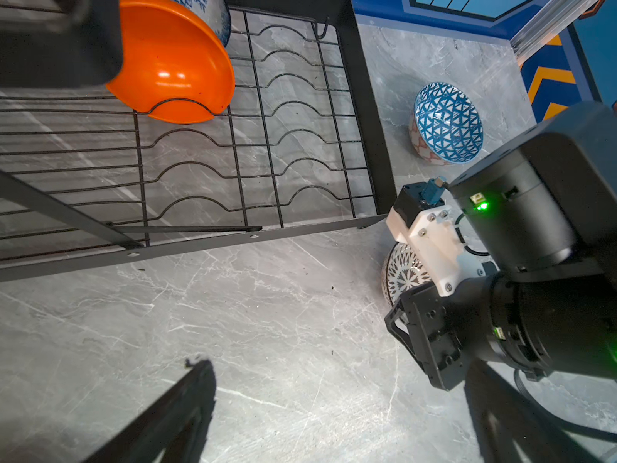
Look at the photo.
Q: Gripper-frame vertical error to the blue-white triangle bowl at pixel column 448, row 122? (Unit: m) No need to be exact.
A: Up: 0.04 metres.
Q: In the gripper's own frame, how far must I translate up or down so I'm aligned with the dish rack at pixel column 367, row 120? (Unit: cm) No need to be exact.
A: Up: 5 centimetres.
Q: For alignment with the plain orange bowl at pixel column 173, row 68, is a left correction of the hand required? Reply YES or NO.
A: YES.
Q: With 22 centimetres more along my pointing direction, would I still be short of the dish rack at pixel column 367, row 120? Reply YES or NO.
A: YES.
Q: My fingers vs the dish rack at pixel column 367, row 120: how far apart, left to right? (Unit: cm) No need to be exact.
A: Right: 4 centimetres.
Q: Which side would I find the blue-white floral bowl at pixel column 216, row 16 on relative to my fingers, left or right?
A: Left.
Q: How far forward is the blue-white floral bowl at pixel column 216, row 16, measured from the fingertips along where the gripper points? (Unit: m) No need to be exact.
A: 0.28 metres.
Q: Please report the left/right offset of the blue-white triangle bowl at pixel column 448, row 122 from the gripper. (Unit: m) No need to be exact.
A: Right: 0.17 metres.
